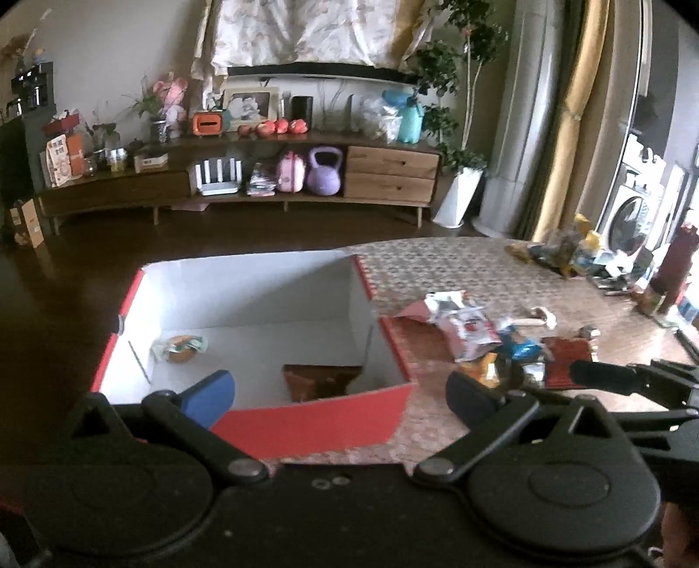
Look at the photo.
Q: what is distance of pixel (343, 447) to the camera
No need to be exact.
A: 0.3 m
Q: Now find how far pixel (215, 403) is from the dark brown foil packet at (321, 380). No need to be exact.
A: 0.2 m
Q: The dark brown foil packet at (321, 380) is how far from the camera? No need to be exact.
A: 0.3 m
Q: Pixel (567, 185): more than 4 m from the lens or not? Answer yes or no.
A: no
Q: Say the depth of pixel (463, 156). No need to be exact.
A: 1.6 m
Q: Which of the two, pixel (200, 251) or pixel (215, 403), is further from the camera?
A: pixel (200, 251)
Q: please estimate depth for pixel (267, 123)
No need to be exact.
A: 1.5 m
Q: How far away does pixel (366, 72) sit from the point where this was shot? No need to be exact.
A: 1.5 m
